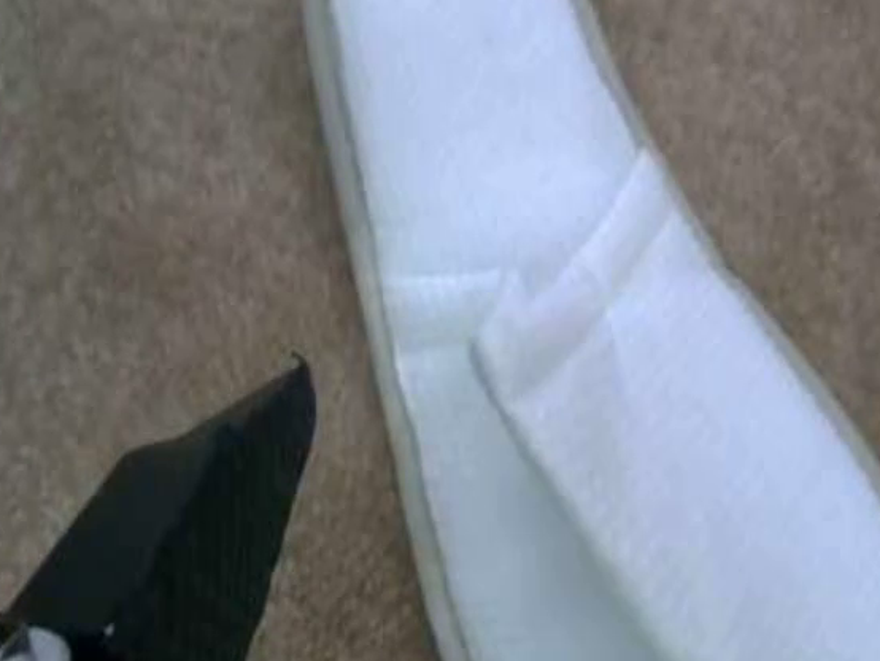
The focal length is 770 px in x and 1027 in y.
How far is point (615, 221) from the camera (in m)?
0.19
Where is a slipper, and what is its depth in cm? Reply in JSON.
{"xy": [599, 520], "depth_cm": 16.4}
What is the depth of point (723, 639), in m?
0.16
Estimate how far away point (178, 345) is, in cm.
20.4
